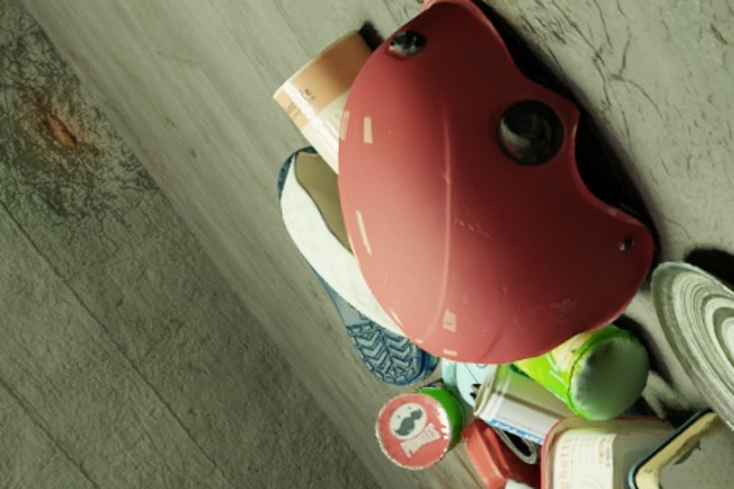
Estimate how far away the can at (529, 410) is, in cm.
114.5
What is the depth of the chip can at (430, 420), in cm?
142.3
